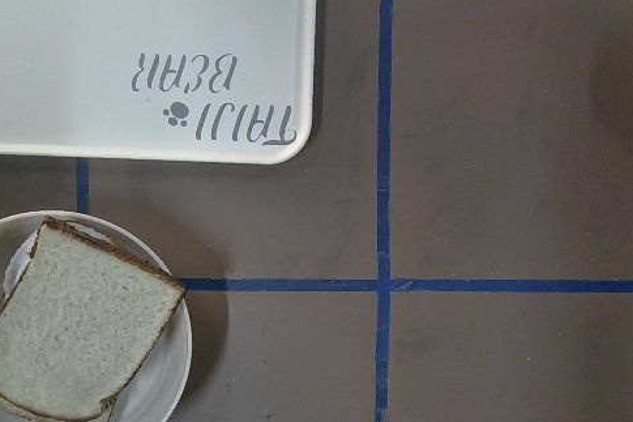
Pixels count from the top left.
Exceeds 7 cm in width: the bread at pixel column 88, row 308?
yes
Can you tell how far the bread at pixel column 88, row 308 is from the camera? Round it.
about 45 cm
